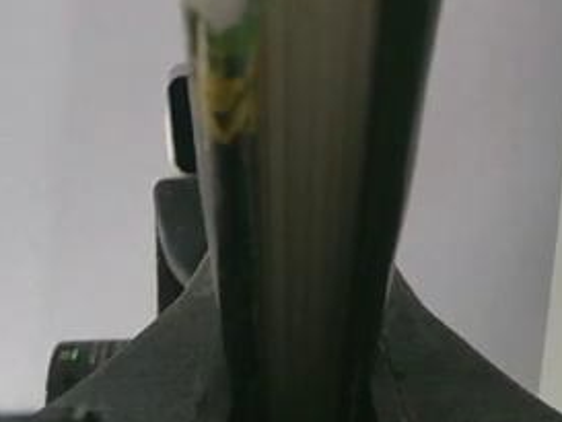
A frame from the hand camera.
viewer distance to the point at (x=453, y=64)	80.4 cm
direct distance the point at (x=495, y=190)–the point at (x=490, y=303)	10.6 cm
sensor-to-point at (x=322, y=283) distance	7.3 cm
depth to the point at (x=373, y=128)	6.3 cm
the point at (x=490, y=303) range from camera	82.9 cm
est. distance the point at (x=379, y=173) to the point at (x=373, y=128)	0.4 cm
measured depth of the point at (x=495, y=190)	81.8 cm
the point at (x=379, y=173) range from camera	6.6 cm
